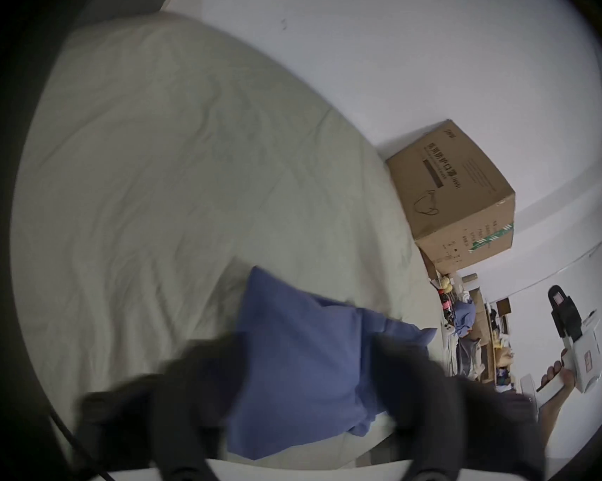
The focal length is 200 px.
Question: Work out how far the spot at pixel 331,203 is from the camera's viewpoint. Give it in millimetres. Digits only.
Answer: 380

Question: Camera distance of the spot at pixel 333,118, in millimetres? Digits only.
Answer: 693

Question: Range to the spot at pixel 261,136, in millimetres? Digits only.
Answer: 318

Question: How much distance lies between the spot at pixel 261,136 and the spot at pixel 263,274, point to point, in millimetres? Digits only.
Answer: 248

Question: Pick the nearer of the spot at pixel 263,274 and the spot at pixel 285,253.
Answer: spot at pixel 263,274

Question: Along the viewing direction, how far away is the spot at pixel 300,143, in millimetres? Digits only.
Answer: 403

